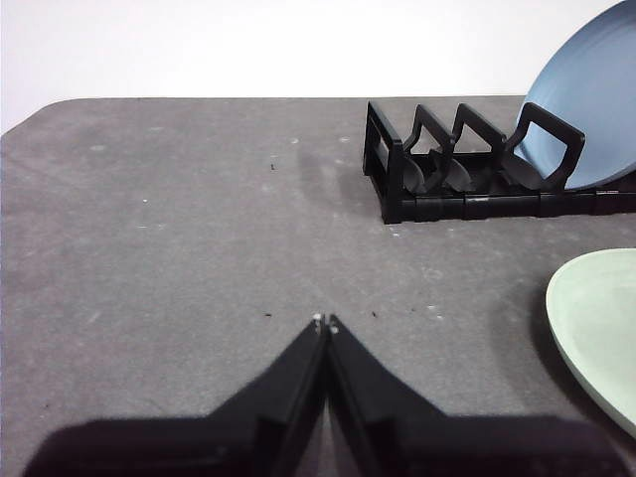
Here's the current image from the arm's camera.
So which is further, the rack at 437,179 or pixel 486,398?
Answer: the rack at 437,179
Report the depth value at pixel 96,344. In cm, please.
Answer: 28.1cm
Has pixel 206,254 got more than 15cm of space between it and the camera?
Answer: yep
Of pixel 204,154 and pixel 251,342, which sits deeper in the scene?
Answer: pixel 204,154
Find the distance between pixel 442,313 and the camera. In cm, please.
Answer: 31.6cm
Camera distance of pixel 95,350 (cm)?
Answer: 27.7cm
